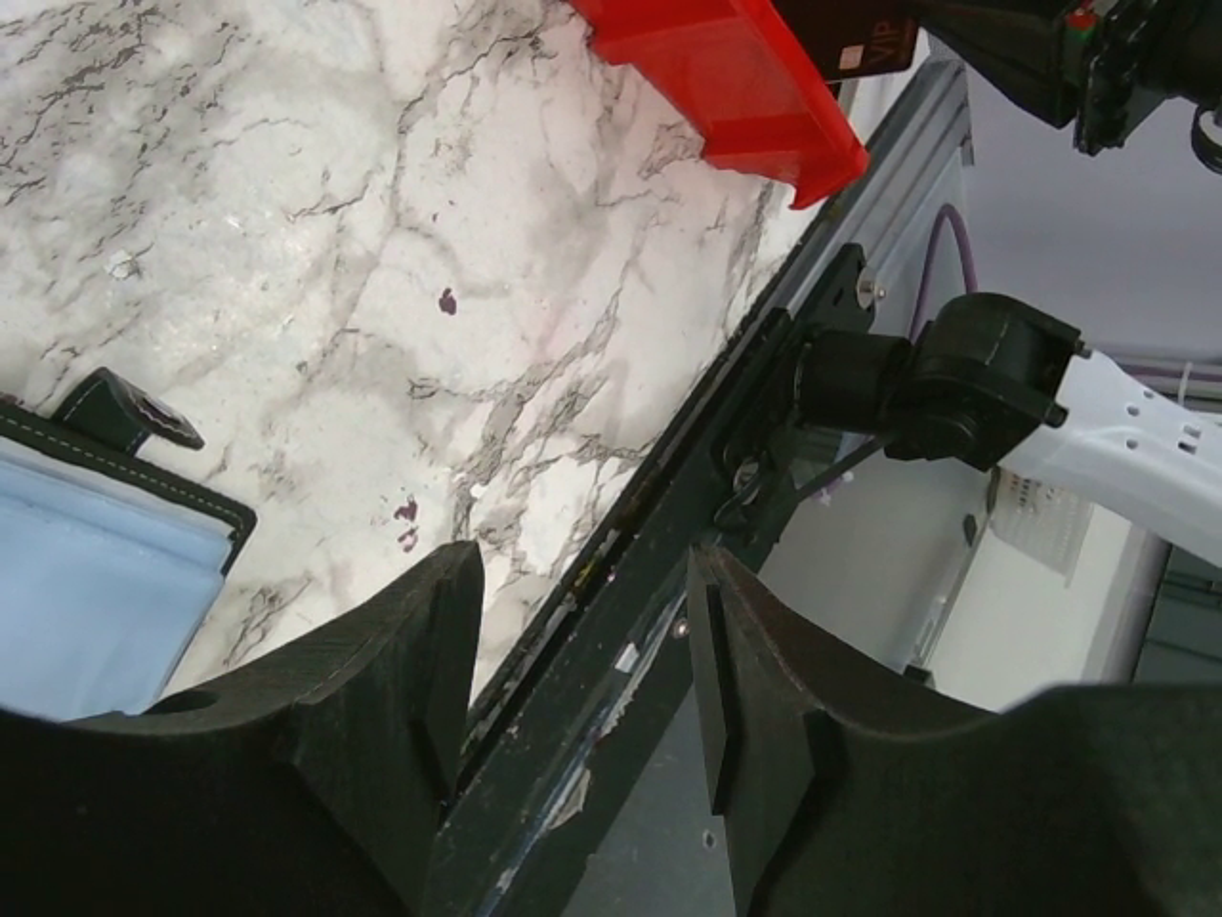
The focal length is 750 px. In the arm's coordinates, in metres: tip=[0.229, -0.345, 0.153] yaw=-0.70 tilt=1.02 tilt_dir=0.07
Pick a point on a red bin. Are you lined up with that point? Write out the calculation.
Red bin: at (728, 62)
Where the gripper would land if lowered vertically: (266, 461)
Offset right in the picture ≈ 0.166 m
Offset up in the picture ≈ 0.138 m
Picture right, in the arm's axes = (cos(yaw), sin(yaw)) = (cos(-0.70), sin(-0.70)) = (0.765, -0.644)
Picture up, in the arm's axes = (-sin(yaw), cos(yaw)) = (0.644, 0.765)
Move = offset right · picture right + offset up · picture up = 0.166 · (0.765, -0.644) + 0.138 · (0.644, 0.765) = (0.216, -0.001) m
Goal = tip + move = (0.229, -0.345) + (0.216, -0.001) = (0.445, -0.346) m
Distance to move = √(0.216² + (-0.001)²) = 0.216 m
Lined up (within 0.02 m)? 0.216 ≥ 0.02, so no
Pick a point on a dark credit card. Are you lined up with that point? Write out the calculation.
Dark credit card: at (854, 39)
Where the gripper would land if lowered vertically: (266, 461)
Offset right in the picture ≈ 0.225 m
Offset up in the picture ≈ 0.154 m
Picture right, in the arm's axes = (cos(yaw), sin(yaw)) = (cos(-0.70), sin(-0.70)) = (0.765, -0.644)
Picture up, in the arm's axes = (-sin(yaw), cos(yaw)) = (0.644, 0.765)
Move = offset right · picture right + offset up · picture up = 0.225 · (0.765, -0.644) + 0.154 · (0.644, 0.765) = (0.271, -0.027) m
Goal = tip + move = (0.229, -0.345) + (0.271, -0.027) = (0.500, -0.372) m
Distance to move = √(0.271² + (-0.027)²) = 0.272 m
Lined up (within 0.02 m)? 0.272 ≥ 0.02, so no
